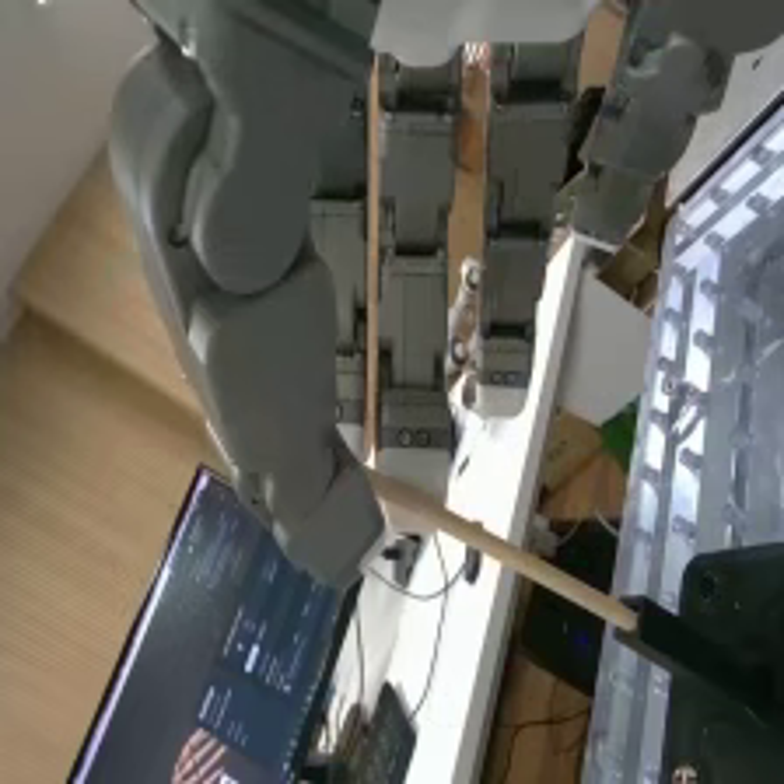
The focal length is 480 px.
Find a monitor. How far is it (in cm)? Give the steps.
Pixel: (225, 666)
Opposite edges: (133, 623), (324, 703)
Span in pixels = √((324 − 133)² + (703 − 623)²) = 207 px
Real span ≈ 33.1 cm
Distance = focal length × real span ÷ span in pixels = 480 × 33.1 ÷ 207 = 76.8 cm
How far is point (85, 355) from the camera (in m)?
2.526
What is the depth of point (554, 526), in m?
0.976
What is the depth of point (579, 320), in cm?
65.2
